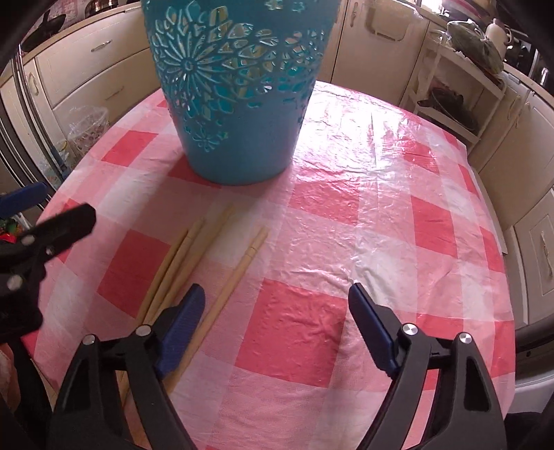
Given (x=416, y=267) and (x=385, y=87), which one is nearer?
(x=416, y=267)

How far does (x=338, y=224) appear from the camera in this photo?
0.502 feet

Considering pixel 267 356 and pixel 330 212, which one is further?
pixel 330 212

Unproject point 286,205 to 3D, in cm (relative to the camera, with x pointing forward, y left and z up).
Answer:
(15.9, -0.7, 2.0)

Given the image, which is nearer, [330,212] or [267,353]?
[267,353]

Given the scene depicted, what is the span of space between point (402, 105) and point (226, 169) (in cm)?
108.8

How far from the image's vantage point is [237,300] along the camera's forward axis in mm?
121

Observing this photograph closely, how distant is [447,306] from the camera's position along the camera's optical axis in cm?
12.0

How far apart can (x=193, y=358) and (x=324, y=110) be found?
0.29 m

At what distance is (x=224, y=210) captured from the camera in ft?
0.50

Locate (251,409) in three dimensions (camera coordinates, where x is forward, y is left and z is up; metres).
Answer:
(0.086, 0.014, -0.098)

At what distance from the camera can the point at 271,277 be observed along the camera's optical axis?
129 mm

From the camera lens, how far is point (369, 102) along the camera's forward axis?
0.27m

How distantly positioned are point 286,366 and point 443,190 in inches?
9.40

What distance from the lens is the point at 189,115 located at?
0.354ft

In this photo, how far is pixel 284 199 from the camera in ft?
0.53

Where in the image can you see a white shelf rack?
[457,90]

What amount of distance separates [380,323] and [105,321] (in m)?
0.16
